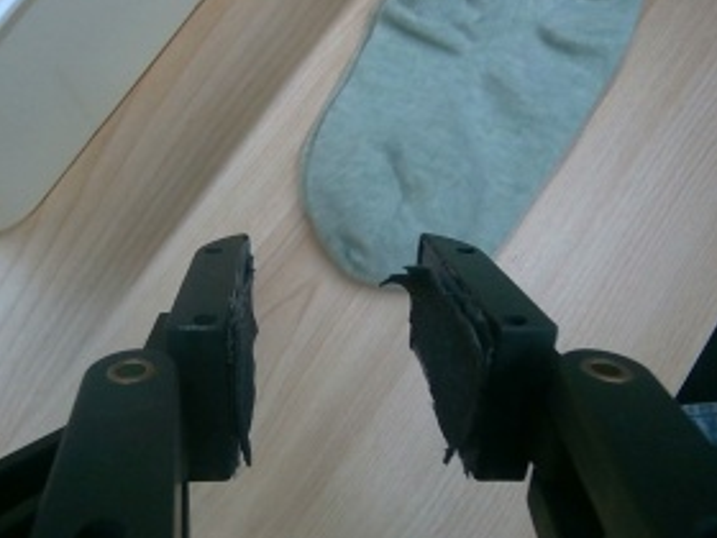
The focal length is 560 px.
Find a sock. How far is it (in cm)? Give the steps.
Position in the image: (469, 98)
Edges: (356, 54), (559, 163)
Size in pixels = √((559 − 356)² + (163 − 54)²) = 230 px
Real size ≈ 8.1 cm
Distance = focal length × real size ÷ size in pixels = 560 × 8.1 ÷ 230 = 19.7 cm
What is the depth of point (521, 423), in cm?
8.2
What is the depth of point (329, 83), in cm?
20.0
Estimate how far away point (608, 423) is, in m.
0.064
